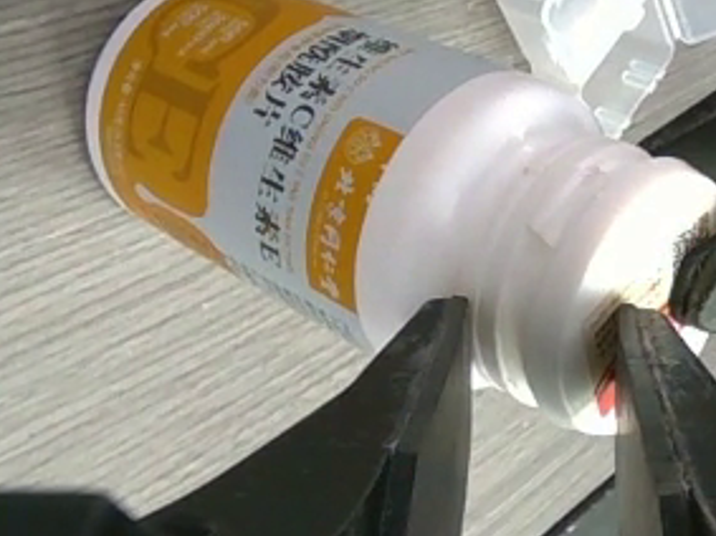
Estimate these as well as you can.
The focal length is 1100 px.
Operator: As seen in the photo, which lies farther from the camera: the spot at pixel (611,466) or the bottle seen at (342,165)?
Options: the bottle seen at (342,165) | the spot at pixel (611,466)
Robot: the spot at pixel (611,466)
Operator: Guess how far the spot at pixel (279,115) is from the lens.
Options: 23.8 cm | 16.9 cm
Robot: 16.9 cm
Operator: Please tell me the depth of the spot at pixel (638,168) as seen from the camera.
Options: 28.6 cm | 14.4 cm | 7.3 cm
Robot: 14.4 cm
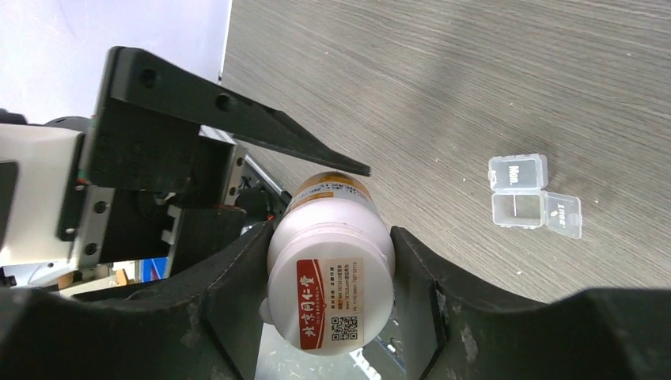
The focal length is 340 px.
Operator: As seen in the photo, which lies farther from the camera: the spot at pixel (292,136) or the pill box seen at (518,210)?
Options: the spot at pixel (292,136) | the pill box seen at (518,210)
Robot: the pill box seen at (518,210)
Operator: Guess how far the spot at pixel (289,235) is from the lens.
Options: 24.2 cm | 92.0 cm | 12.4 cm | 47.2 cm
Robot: 12.4 cm
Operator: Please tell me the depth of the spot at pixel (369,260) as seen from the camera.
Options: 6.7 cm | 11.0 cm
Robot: 11.0 cm
